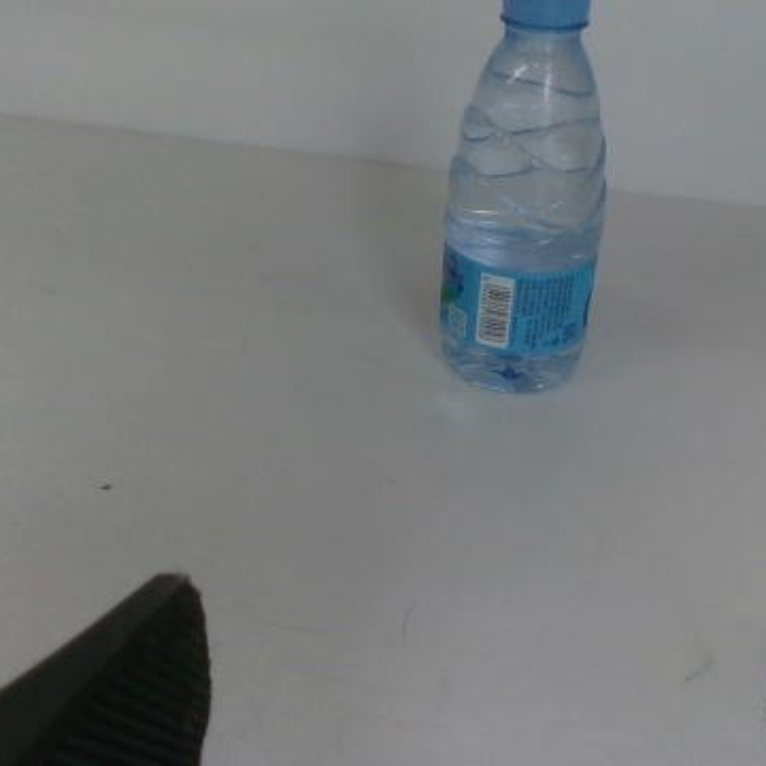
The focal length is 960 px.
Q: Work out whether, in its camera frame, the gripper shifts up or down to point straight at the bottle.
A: up
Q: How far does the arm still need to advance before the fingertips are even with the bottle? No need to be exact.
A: 28cm
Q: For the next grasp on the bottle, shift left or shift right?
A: right
